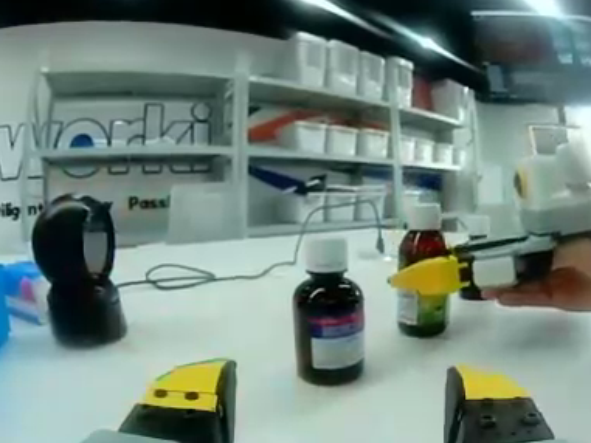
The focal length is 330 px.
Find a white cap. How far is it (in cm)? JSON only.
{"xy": [324, 253], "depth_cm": 22.5}
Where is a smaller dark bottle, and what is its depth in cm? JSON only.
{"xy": [328, 301], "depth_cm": 21.6}
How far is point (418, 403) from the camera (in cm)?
19.0
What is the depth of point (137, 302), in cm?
40.8
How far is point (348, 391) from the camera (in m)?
0.21
